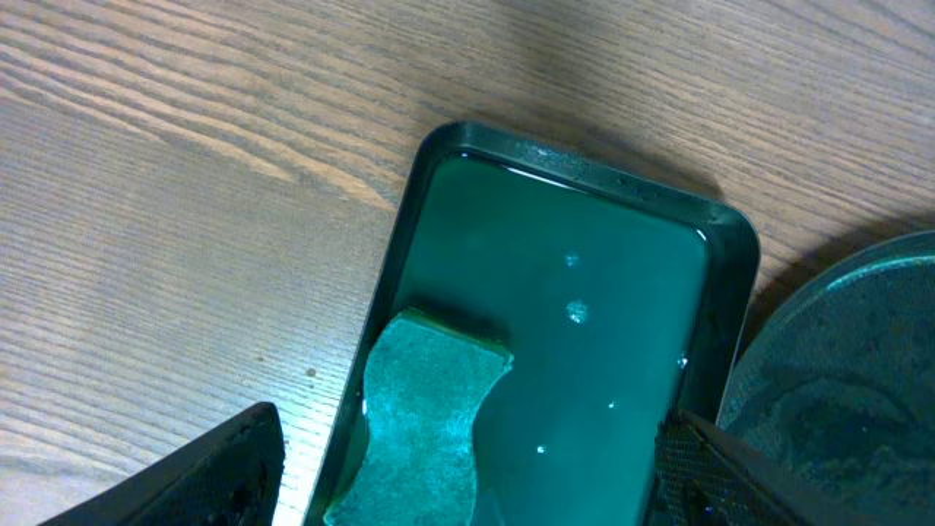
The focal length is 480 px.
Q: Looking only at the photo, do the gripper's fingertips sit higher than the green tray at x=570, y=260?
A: no
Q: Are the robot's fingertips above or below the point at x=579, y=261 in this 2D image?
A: below
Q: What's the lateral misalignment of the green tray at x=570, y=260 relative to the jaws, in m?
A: right by 0.059
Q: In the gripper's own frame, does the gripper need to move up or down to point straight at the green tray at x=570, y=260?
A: down
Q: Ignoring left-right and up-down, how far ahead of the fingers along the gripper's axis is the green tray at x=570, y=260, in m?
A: 0.182
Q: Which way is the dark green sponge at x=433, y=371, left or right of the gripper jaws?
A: left
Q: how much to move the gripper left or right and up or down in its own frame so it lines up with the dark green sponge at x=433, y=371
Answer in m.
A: left by 0.019, down by 0.085
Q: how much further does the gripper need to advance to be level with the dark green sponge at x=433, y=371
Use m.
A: 0.123
